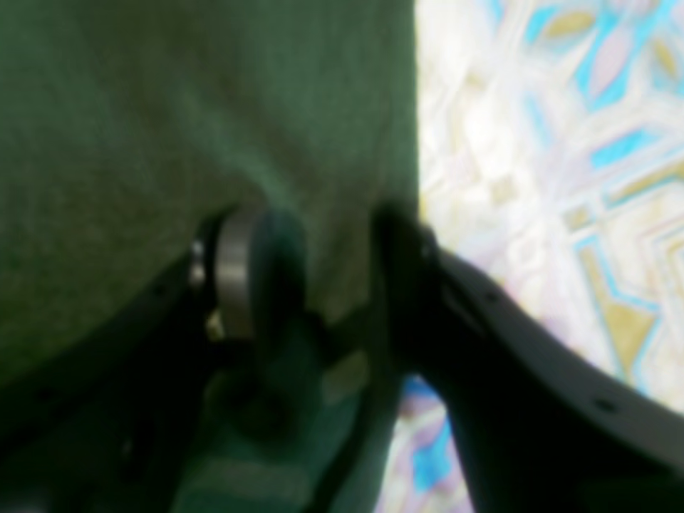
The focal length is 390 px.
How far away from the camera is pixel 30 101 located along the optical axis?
4.11 inches

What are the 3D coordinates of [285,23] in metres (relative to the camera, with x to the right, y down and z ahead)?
(-0.015, -0.062, 0.102)

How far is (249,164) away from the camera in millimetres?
106

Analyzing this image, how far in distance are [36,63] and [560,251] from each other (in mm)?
160

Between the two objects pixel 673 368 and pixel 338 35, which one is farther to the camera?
pixel 673 368

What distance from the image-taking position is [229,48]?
0.336ft

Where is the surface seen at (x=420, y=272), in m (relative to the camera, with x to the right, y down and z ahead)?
(0.017, 0.004, 0.089)

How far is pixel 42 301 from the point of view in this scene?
110 millimetres

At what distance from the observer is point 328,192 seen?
0.348ft

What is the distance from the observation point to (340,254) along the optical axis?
0.353 feet

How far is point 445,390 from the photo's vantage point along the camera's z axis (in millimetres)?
86

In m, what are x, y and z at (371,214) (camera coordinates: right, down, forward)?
(0.008, -0.011, 0.107)

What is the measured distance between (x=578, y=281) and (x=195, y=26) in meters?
0.132

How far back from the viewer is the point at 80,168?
107 mm

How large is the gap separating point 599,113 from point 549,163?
1.9 cm

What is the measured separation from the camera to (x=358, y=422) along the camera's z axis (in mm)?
112

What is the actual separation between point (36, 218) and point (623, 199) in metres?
0.171

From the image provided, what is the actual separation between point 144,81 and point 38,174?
4.1cm

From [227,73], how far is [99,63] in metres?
0.036
